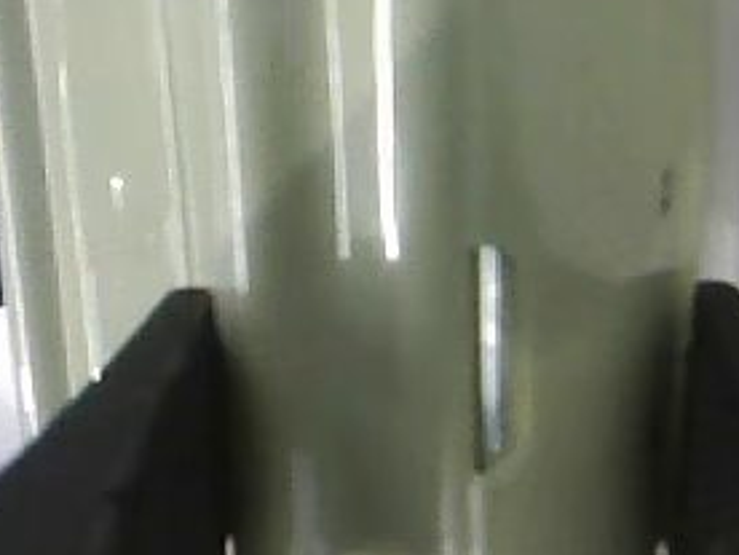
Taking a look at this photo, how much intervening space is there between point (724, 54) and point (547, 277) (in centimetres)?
6.1

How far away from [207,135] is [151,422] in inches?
0.97

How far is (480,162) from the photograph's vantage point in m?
0.093

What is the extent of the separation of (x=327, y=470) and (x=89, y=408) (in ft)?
0.068

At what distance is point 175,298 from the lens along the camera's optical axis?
11.8cm

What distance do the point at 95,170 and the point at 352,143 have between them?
53 mm

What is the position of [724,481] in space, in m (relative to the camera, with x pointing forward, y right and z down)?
(0.098, 0.026, 0.015)

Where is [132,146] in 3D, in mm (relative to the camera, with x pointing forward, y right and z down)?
(132, -23, -13)

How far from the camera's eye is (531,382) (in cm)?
10.2

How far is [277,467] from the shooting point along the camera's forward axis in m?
0.112

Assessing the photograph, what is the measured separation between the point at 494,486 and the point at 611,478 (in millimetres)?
11

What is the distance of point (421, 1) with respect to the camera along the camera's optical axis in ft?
0.289

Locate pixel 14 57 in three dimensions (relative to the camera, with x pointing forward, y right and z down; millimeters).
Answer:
(156, -42, -26)

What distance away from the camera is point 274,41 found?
0.321 ft

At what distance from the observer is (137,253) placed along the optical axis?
13.8 cm

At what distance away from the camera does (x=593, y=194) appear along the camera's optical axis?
9.8 cm

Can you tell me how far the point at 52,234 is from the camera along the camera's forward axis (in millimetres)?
161
